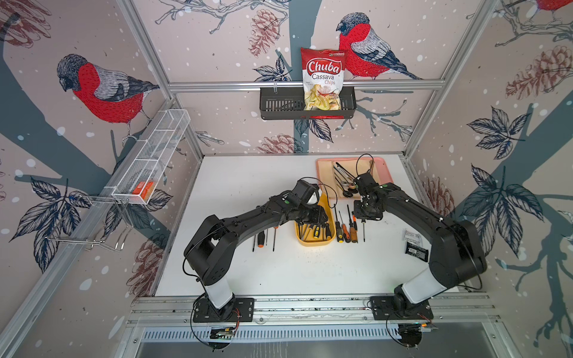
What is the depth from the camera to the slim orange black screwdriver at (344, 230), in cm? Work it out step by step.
Real size ≈ 11.7 cm
Edge pixels: (340, 217), (348, 242)
Size in pixels = √((348 − 340)² + (242 − 217)²) = 26 px
Focal length ≈ 220 px
Distance = focal length × real size / size in pixels = 220 × 11.7 / 26 = 99.0 cm
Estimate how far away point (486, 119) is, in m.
0.761
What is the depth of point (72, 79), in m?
0.571
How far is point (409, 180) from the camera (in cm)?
112.1
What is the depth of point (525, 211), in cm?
64.3
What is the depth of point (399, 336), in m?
0.703
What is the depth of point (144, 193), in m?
0.665
